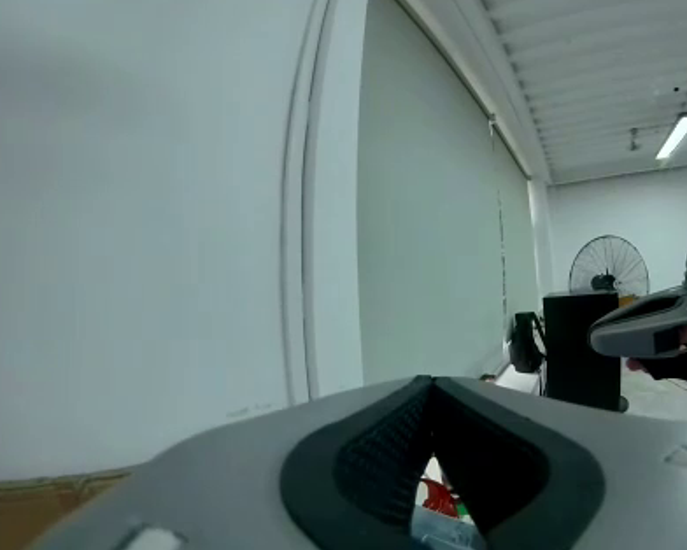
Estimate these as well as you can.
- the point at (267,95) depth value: 37 cm.
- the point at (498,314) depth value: 172 cm.
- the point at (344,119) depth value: 44 cm.
